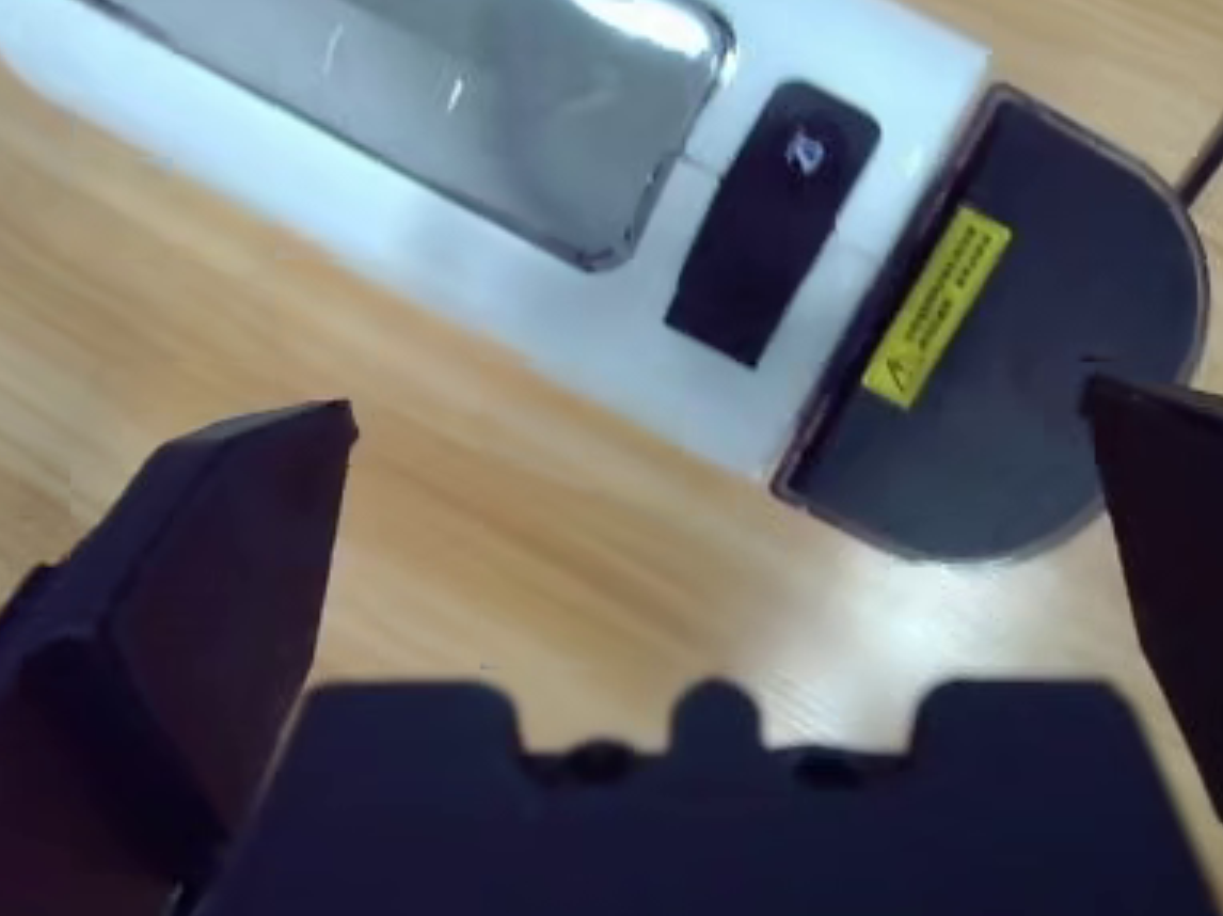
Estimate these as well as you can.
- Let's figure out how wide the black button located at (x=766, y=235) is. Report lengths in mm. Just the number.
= 20
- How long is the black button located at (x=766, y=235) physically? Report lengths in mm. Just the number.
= 47
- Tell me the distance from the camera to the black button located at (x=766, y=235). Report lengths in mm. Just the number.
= 163
